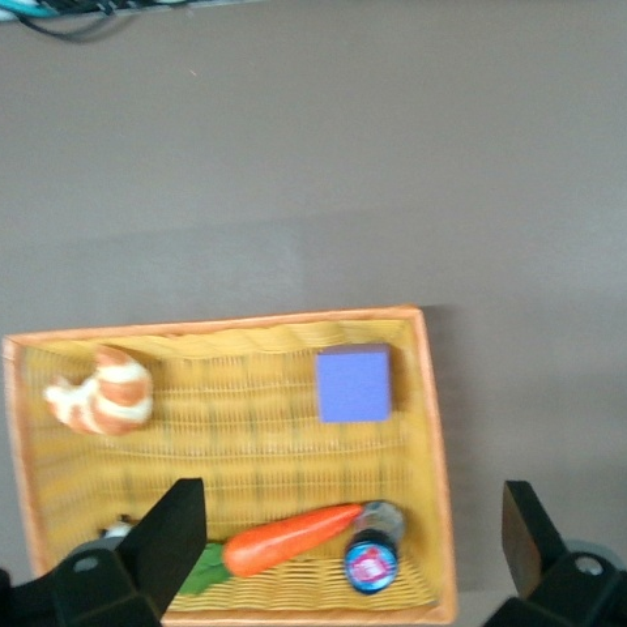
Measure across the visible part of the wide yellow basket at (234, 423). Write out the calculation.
True span ~ 40.0 cm
Edge pixels: (20, 494), (444, 462)
Apparent span = sqrt((444 - 20)**2 + (494 - 462)**2) = 425 px
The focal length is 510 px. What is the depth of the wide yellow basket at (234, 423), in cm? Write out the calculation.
Distance = focal length * true span / apparent span = 510 * 40.0 / 425 = 48.0 cm
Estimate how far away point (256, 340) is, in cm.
47.8
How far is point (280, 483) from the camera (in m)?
0.513
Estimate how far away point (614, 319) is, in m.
0.485
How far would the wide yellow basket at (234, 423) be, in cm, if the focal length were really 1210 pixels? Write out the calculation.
Distance = focal length * true span / apparent span = 1210 * 40.0 / 425 = 113.9 cm
